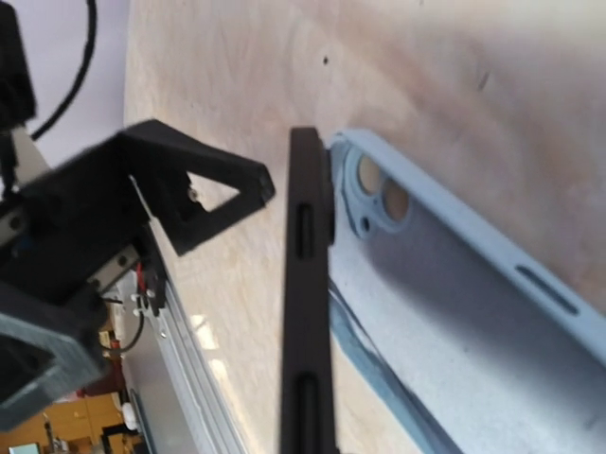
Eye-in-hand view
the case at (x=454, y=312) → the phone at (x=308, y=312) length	0.083 m
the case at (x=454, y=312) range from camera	0.142 m
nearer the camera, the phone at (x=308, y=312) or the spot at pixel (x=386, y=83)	the phone at (x=308, y=312)
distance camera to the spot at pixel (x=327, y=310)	0.075 m
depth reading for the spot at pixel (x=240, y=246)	0.297 m
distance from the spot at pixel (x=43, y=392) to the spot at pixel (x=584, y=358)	0.151 m
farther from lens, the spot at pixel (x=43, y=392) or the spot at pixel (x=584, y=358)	the spot at pixel (x=43, y=392)
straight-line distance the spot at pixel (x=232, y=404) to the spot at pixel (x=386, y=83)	0.276 m
